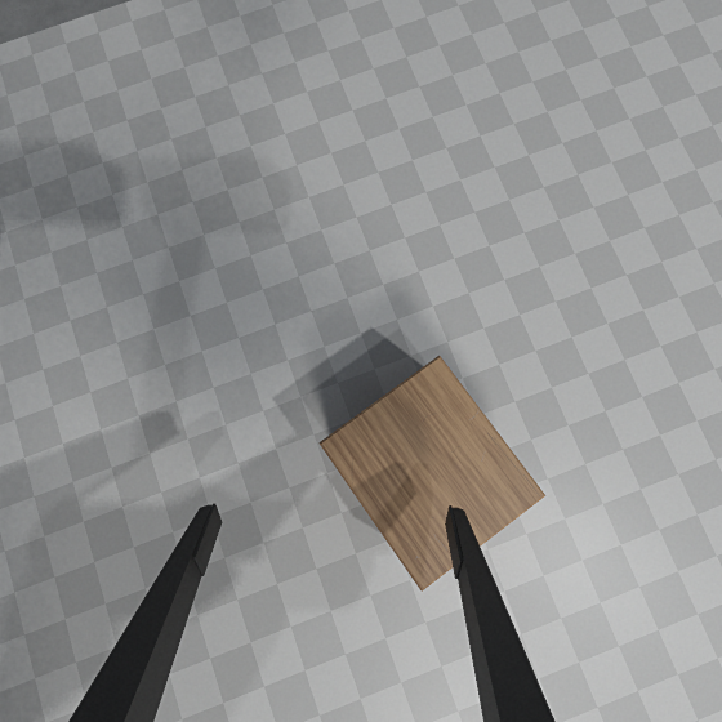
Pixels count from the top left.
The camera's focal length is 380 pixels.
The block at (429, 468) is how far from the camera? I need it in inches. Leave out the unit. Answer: 5
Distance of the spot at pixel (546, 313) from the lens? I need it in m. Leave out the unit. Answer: 0.19
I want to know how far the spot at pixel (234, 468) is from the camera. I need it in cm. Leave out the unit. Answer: 18
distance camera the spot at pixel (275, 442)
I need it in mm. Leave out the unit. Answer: 180
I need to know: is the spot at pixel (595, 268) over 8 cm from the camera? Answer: Yes.
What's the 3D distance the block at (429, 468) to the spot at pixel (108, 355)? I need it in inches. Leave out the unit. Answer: 6
